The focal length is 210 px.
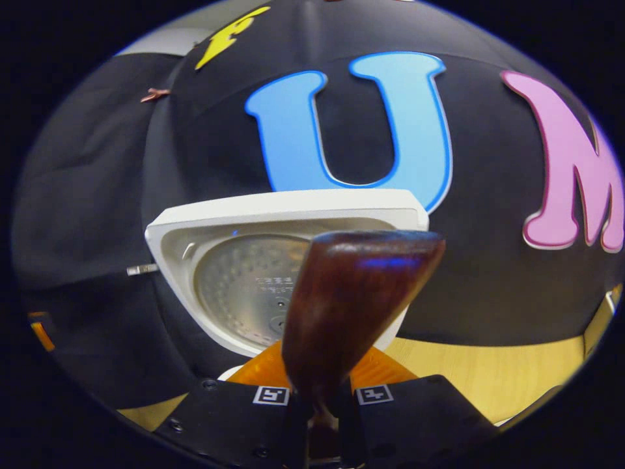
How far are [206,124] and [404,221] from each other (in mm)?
492

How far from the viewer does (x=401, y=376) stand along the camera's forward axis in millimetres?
73

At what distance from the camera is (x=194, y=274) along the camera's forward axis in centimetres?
17.4

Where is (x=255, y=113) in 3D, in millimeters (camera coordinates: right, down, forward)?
(-102, -247, 306)

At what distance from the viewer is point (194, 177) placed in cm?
49.0

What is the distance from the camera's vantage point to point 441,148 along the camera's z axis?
0.201 meters

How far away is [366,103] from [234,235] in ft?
0.788

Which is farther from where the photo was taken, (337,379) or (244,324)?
(244,324)

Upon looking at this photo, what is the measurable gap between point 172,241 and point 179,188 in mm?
497

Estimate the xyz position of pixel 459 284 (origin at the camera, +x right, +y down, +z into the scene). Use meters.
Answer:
(0.241, 0.090, 0.270)

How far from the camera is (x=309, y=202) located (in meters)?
0.136

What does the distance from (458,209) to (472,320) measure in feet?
0.871

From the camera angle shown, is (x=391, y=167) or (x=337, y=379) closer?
(x=337, y=379)

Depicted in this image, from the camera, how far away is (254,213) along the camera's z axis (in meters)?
0.131

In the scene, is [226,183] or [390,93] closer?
[390,93]

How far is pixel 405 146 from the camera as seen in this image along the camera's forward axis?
22.8 centimetres

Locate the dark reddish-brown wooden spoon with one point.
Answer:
[351, 312]

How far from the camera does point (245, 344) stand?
222mm
